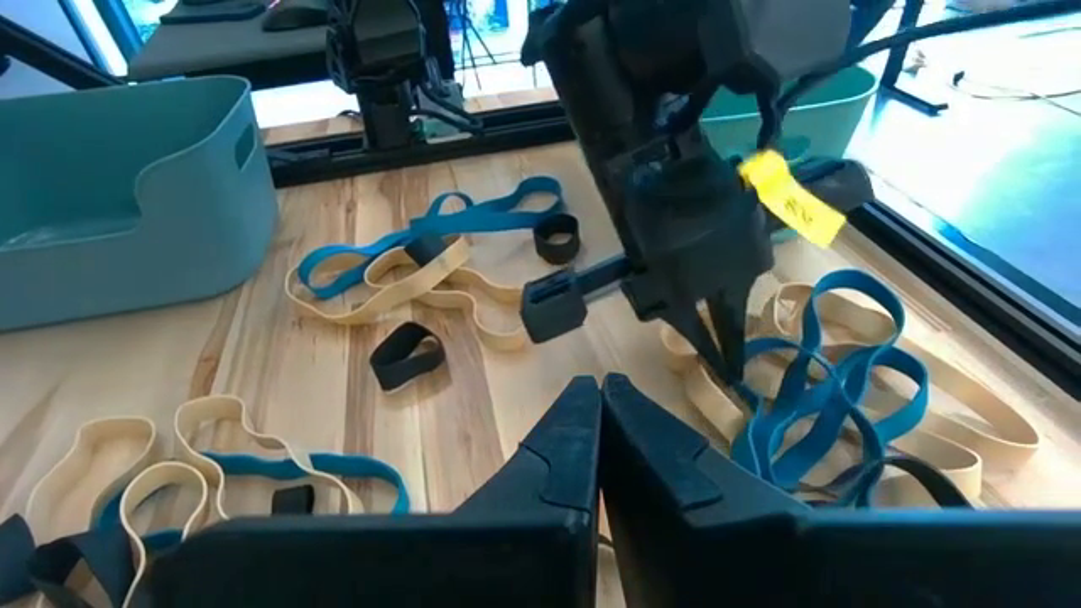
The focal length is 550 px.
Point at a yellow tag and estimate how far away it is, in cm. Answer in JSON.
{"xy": [813, 218], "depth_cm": 23.5}
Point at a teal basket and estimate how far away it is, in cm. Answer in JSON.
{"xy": [141, 200], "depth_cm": 34.6}
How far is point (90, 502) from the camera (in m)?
0.290
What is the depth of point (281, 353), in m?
0.372
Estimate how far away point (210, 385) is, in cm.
35.4
